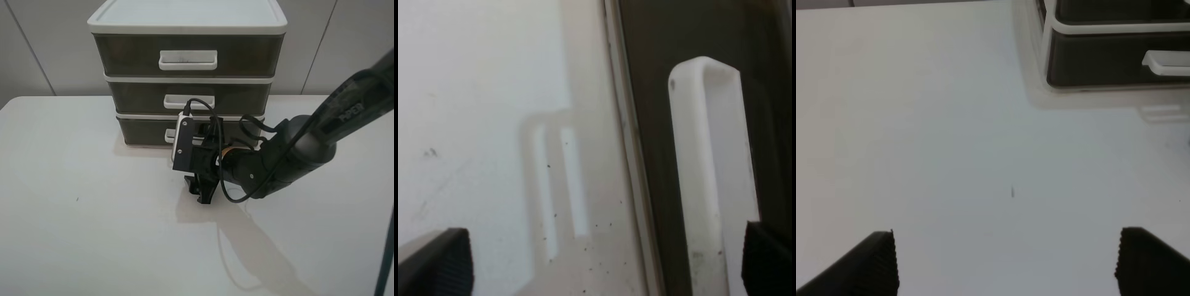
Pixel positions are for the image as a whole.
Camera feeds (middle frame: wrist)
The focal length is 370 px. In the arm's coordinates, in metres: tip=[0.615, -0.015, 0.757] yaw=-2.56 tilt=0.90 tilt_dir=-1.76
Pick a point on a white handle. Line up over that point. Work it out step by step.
White handle: pixel (708, 160)
Where the gripper would land: (544, 243)
Error right in the image ≈ 0.023 m
Error up in the image ≈ 0.027 m
Image right, in the arm's axes = (cos(yaw), sin(yaw)) = (cos(-2.56), sin(-2.56)) = (-0.836, -0.549)
Image up, in the arm's axes = (-sin(yaw), cos(yaw)) = (0.549, -0.836)
Move = error right × image right + error up × image up = 0.023 × (-0.836, -0.549) + 0.027 × (0.549, -0.836) = (-0.004, -0.035) m
Target = tip + move = (0.615, -0.015) + (-0.004, -0.035) = (0.611, -0.050) m
Distance to move = √((-0.004)² + (-0.035)²) = 0.035 m
Lined up already (within 0.02 m)? 0.035 ≥ 0.02, so no
